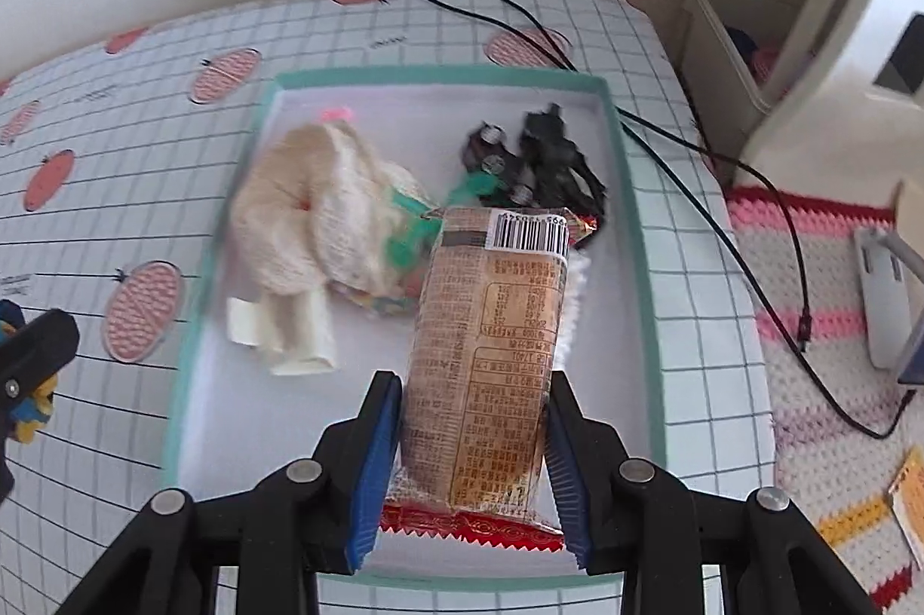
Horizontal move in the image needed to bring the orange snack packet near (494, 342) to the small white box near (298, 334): left.
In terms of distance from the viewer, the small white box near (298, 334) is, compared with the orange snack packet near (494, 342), farther.
